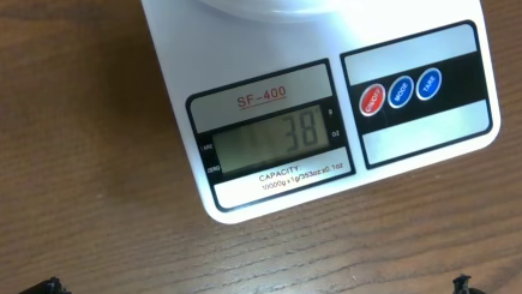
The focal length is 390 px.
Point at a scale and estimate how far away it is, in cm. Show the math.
Location: (328, 70)
Edges: (169, 93), (479, 4)
Size in the image = √((479 - 169)² + (93 - 4)²) = 323 px
Real size ≈ 14.8 cm
Distance = focal length × real size / size in the image = 390 × 14.8 / 323 = 17.9 cm
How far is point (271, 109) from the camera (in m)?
0.175
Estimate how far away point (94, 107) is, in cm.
18.7
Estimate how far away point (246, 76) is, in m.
0.172
